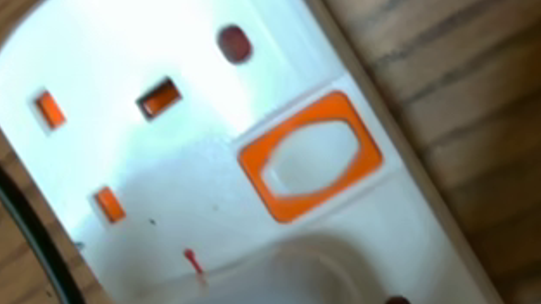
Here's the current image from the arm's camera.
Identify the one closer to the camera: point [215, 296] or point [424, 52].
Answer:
point [215, 296]
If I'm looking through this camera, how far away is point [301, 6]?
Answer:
9.6 cm
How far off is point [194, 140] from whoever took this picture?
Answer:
10.0 cm
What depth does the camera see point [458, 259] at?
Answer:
9.9 cm
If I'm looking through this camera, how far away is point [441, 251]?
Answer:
9.8 cm
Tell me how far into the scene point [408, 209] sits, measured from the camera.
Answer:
9.8 cm
